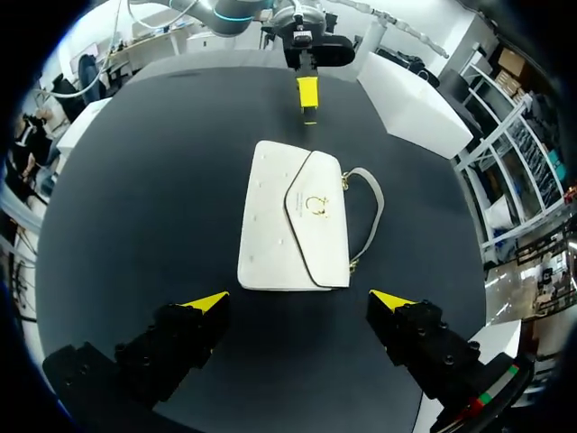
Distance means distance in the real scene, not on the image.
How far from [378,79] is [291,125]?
38.4cm

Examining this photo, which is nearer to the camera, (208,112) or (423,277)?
(423,277)

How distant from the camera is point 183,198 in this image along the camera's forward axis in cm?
26.0

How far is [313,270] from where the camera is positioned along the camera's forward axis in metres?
0.20

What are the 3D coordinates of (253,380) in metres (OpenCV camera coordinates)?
(-0.058, 0.208, 0.186)

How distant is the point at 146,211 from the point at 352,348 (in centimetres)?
38.2

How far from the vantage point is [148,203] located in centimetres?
24.2

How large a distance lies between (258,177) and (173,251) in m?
0.16

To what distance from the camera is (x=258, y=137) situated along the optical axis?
335 mm

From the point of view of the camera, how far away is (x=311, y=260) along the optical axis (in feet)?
0.68

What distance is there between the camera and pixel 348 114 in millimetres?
434

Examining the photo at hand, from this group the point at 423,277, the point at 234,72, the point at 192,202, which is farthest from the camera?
the point at 234,72

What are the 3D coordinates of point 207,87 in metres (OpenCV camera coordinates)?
(-0.250, -0.381, 0.388)

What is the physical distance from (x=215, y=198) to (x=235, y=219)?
1.92 inches

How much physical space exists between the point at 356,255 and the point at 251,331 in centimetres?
18.8

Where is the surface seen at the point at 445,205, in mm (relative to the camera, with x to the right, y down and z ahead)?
(392, -49, 392)

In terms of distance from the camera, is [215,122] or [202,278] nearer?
[202,278]

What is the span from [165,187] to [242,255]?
19.9 cm

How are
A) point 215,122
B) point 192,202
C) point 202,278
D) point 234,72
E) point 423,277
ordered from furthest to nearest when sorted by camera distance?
point 234,72 → point 215,122 → point 423,277 → point 192,202 → point 202,278

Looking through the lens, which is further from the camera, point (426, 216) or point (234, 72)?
point (234, 72)

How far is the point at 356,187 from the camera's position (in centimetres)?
33.6

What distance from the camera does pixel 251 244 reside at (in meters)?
0.20

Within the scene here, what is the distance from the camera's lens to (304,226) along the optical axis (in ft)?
0.72
